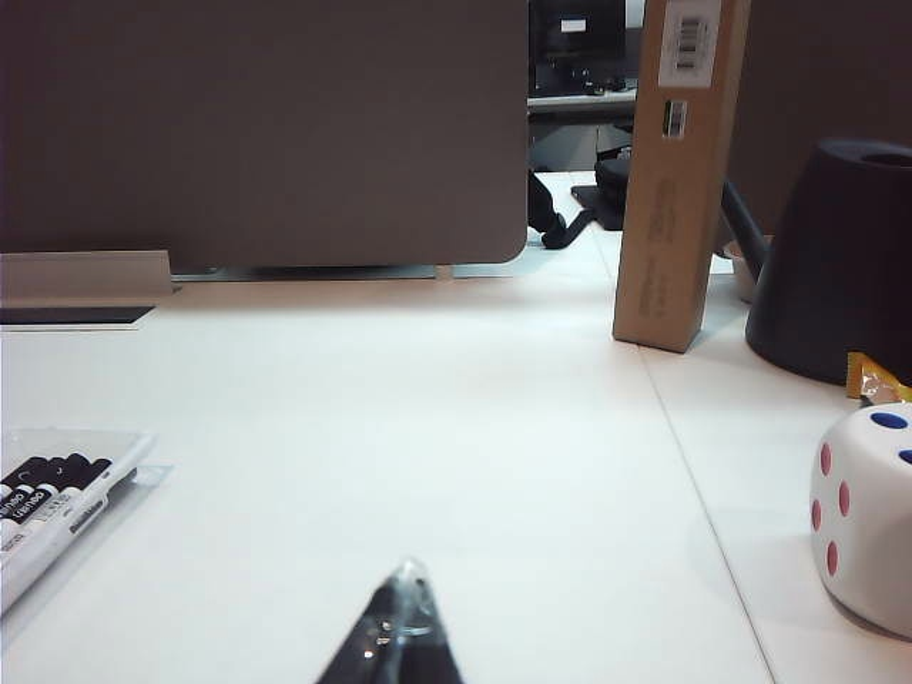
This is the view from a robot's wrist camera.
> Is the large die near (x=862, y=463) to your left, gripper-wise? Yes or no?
No
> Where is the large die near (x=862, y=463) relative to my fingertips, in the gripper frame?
Right: 18.0 cm / down: 11.4 cm / forward: 15.6 cm
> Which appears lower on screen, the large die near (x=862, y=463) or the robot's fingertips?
The robot's fingertips
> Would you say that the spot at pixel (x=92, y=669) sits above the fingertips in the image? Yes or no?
No
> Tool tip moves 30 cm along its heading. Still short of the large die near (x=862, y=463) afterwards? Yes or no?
No
